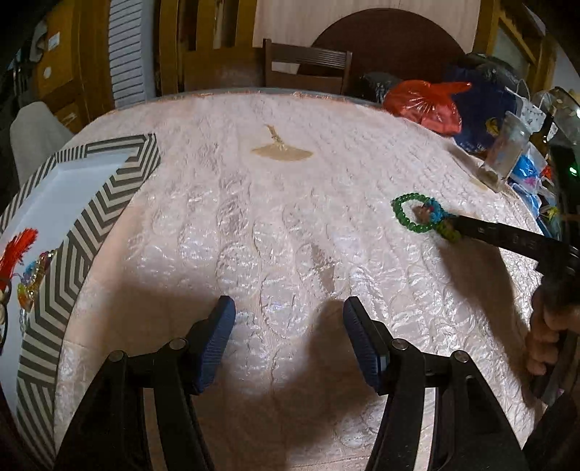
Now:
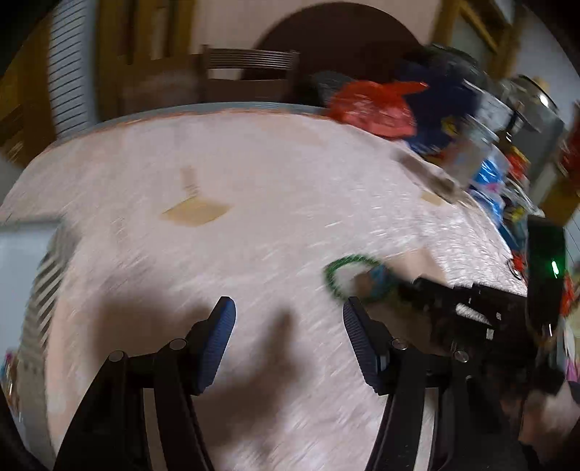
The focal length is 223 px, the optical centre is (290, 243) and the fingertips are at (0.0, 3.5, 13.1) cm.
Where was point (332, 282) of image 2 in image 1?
[399, 210]
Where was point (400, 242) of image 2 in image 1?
[453, 203]
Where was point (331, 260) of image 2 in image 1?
[397, 196]
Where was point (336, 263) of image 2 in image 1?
[401, 198]
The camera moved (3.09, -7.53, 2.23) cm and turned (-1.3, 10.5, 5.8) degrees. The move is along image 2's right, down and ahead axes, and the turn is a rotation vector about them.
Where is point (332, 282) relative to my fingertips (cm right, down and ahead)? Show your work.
Match in image 1: (399, 210)
Lens distortion: small
With the camera's turn undone = (399, 210) rotated by (1.3, -10.5, -5.8) degrees = (349, 199)
Disparity in y = 199 − 282 = -83 px
Pixels from centre = 199 − 243 = -44 px
Depth = (focal length × move down − pixels from centre × move ahead) ÷ disparity = (223 × (-7.53) − (-44) × 2.23) ÷ (-83) = (-1679.19 − (-98.12)) ÷ (-83) = -1581.07 ÷ (-83) = 19.0 cm
Right of the camera = (x − centre x) × depth ÷ focal length = (332 − 290) × 19.0 ÷ 223 = 3.6 cm
Down from the camera = (y − centre y) × depth ÷ focal length = (282 − 243) × 19.0 ÷ 223 = 3.3 cm
From the fingertips = (right, down, depth) − fingertips = (3.6, 3.3, 19.0) − (0.0, 3.5, 13.1) = (3.6, -0.2, 5.9) cm
Between the fingers? no
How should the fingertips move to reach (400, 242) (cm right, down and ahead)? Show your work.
Match in image 1: (453, 203)
Lens distortion: too large to triangulate
Estimated depth ≈ 24.3 cm
Right of the camera ≈ 13.1 cm
Down from the camera ≈ -0.1 cm
From the fingertips = (right, down, depth) − fingertips = (13.1, -0.1, 24.3) − (0.0, 3.5, 13.1) = (13.1, -3.6, 11.2) cm
Between the fingers? no
